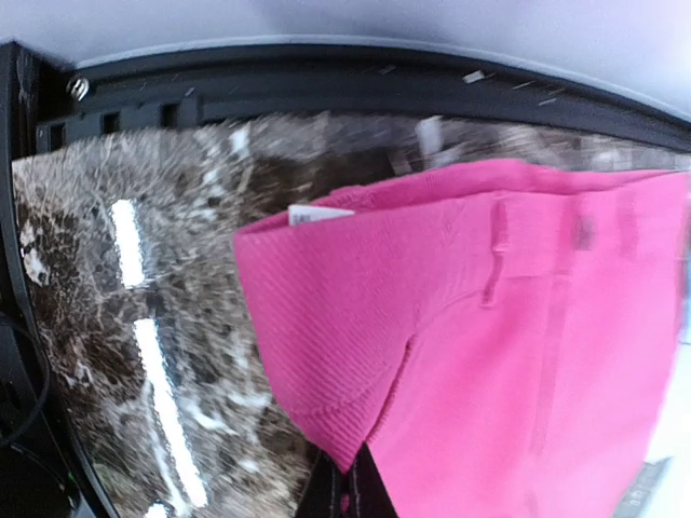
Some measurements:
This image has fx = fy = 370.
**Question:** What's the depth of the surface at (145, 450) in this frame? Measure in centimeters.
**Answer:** 15.6 centimeters

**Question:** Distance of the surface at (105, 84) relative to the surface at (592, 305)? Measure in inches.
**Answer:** 12.1 inches

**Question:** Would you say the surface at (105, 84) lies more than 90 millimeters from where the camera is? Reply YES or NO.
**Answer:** YES

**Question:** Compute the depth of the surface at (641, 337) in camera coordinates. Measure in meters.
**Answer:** 0.194 meters

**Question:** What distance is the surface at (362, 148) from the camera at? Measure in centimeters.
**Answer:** 15.4 centimeters

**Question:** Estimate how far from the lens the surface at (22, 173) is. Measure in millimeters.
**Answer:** 118 millimeters

